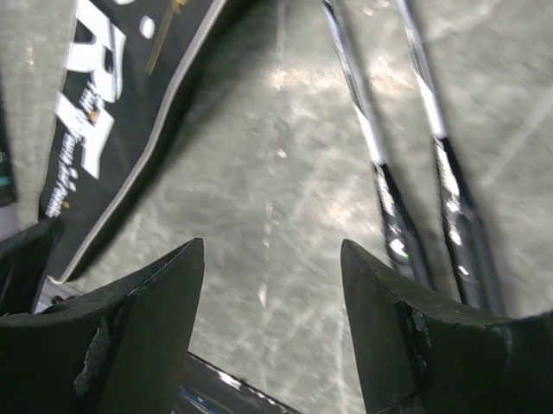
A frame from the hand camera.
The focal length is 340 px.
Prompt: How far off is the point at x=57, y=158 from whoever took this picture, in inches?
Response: 16.8

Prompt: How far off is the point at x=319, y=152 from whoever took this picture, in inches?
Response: 10.6

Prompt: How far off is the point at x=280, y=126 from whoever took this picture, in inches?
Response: 11.1

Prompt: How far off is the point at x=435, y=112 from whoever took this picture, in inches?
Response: 8.3

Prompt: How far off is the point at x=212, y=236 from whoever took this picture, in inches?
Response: 13.7

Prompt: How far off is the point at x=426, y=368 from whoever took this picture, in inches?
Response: 2.4

